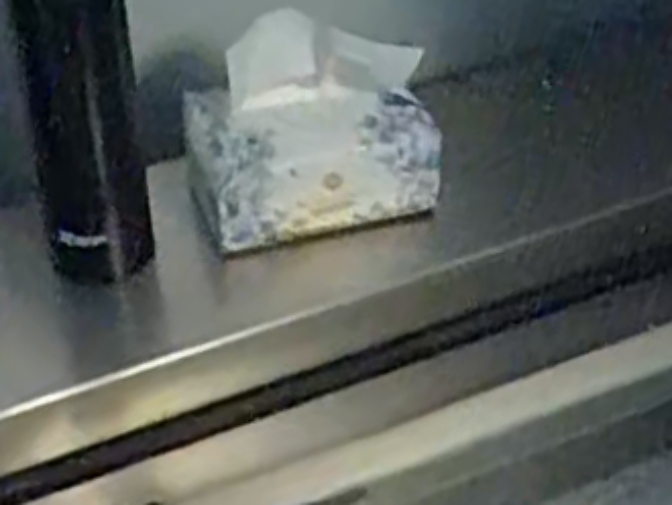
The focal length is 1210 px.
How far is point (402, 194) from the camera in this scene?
28.24 inches

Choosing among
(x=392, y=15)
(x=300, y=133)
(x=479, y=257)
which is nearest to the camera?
(x=300, y=133)

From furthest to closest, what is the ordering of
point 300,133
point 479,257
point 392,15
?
point 392,15
point 479,257
point 300,133

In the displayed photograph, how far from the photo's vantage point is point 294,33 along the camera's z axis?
0.691 meters

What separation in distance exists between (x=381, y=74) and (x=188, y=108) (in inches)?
4.47

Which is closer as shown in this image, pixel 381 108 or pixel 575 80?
pixel 381 108

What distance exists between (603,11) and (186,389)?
1.092 ft

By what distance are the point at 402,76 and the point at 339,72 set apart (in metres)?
0.036

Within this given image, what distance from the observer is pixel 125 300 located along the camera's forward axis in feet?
2.356

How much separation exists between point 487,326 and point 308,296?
0.501ft

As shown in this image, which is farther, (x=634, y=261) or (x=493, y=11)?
(x=634, y=261)

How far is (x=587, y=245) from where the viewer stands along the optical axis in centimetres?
83.3

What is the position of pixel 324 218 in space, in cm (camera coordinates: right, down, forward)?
(-0.7, -2.0, 71.1)

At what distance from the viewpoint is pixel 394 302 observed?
0.743 m

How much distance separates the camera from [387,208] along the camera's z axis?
28.49 inches

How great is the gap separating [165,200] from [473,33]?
0.777ft

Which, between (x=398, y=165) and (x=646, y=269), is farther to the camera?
(x=646, y=269)

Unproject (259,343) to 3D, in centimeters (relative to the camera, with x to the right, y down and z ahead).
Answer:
(-4.4, 5.3, 70.2)

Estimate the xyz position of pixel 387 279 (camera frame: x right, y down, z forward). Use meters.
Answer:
(0.031, 0.017, 0.736)

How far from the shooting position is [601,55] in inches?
30.21

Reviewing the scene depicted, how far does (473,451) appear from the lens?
687 millimetres

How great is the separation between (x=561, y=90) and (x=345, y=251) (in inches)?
7.75

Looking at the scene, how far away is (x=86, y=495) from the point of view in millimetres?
662
